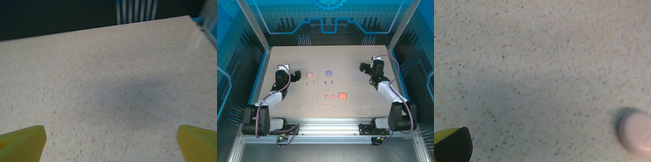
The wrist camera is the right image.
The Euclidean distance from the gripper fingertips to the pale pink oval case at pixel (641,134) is 6.2 in.
